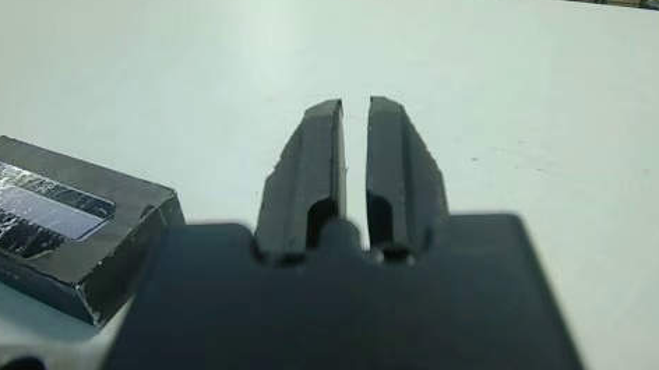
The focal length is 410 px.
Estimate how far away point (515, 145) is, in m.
0.28
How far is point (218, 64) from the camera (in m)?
0.39
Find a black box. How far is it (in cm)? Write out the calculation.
Position in the image: (64, 228)
Edge pixels: (6, 282), (66, 157)
Apparent span = sqrt((66 - 6)^2 + (282 - 157)^2) = 139 px
Real span: about 6.5 cm
Depth = focal length * real span / apparent span = 410 * 6.5 / 139 = 19.2 cm
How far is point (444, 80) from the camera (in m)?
0.36
